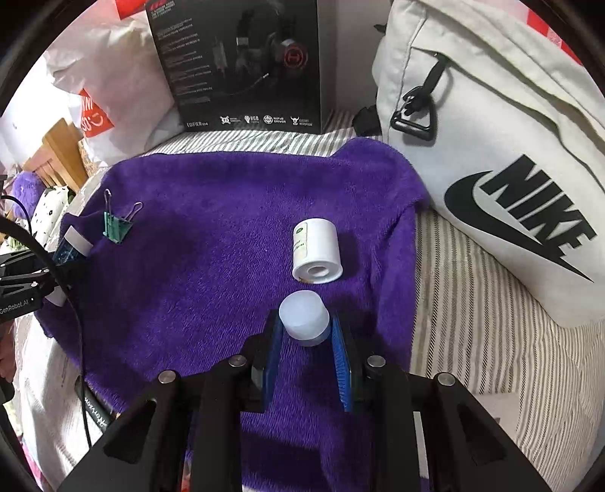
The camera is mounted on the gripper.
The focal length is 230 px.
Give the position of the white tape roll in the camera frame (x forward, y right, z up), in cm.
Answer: [13.0, 0.5, 0.4]
